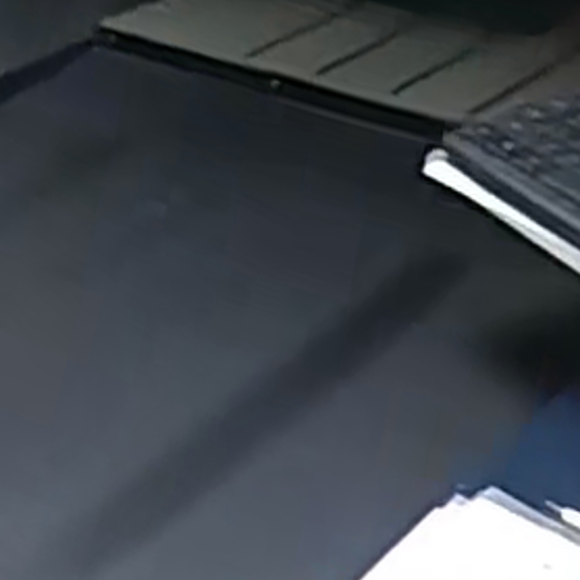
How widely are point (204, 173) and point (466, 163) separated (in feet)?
1.381

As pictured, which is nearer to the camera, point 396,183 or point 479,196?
point 479,196

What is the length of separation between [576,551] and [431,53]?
760 millimetres

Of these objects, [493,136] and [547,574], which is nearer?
[547,574]

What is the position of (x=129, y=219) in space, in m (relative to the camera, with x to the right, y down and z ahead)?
(-0.142, -0.063, 1.226)

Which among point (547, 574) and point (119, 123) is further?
point (119, 123)

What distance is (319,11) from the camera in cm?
144.6

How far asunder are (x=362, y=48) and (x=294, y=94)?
17.5 centimetres

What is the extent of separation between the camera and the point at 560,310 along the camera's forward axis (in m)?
0.927

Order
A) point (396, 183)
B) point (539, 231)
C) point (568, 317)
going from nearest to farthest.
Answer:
point (539, 231)
point (568, 317)
point (396, 183)

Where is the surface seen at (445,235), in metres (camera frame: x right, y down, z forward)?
(0.122, -0.042, 1.113)

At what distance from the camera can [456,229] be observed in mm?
1108

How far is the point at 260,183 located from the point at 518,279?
325mm

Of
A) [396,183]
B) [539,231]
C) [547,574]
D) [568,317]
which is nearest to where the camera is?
[547,574]

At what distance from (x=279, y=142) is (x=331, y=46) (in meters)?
0.207

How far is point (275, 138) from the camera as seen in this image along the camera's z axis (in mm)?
1264

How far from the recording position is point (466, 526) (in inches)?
29.19

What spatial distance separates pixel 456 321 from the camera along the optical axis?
1.017 meters

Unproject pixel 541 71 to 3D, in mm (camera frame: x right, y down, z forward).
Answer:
(219, -189, 1258)

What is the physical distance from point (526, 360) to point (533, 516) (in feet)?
0.670

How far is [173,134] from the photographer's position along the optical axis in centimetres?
128.4

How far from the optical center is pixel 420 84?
1.308 meters

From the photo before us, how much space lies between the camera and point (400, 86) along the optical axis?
1.343 m
